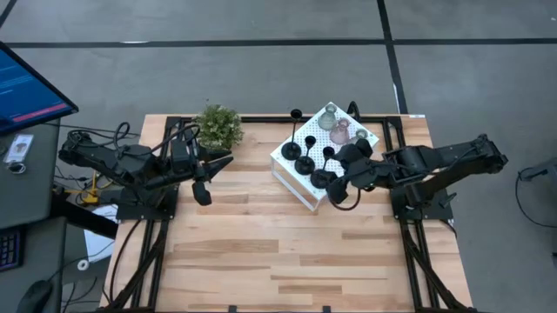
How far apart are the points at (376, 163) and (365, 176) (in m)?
0.035
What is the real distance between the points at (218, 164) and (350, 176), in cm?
33.1
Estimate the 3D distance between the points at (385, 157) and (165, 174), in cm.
48.5
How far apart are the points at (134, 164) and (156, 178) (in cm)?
8.1
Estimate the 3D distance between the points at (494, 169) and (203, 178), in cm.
69.4
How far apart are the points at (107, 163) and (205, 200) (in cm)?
25.2
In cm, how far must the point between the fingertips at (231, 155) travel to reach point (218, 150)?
3.1
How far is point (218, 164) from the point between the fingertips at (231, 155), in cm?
3.9
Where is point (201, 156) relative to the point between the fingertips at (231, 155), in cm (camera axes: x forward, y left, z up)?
-0.1, 6.8, -0.4
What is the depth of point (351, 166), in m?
0.654
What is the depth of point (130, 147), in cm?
55.1
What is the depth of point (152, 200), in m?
0.899
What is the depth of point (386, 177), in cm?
60.4
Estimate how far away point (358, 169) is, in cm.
60.2
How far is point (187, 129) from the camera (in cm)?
64.1
